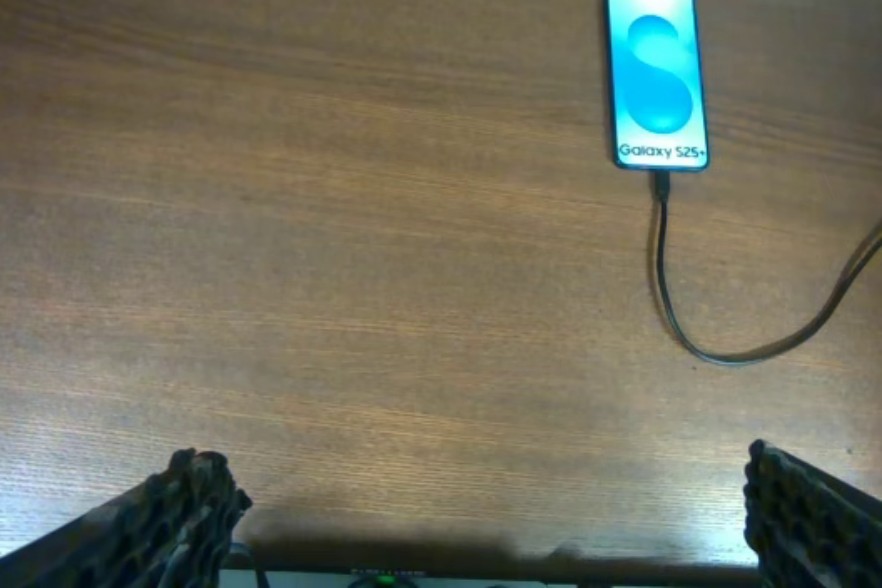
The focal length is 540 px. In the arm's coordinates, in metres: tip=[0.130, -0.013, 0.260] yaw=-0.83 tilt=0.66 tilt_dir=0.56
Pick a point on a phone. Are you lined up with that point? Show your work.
Phone: pixel (655, 60)
Spot straight below the gripper: (432, 416)
Gap right in the image ≈ 0.166 m
Gap up in the image ≈ 0.276 m
Image right, in the arm's axes = (cos(yaw), sin(yaw)) = (cos(-0.83), sin(-0.83)) = (0.675, -0.738)
Image up, in the arm's axes = (-sin(yaw), cos(yaw)) = (0.738, 0.675)
Move = gap right × image right + gap up × image up = 0.166 × (0.675, -0.738) + 0.276 × (0.738, 0.675) = (0.316, 0.064) m
Target = tip + move = (0.130, -0.013) + (0.316, 0.064) = (0.446, 0.051) m
Length of the move = √(0.316² + 0.064²) = 0.322 m
Lined up (within 0.02 m)? 0.322 ≥ 0.02, so no
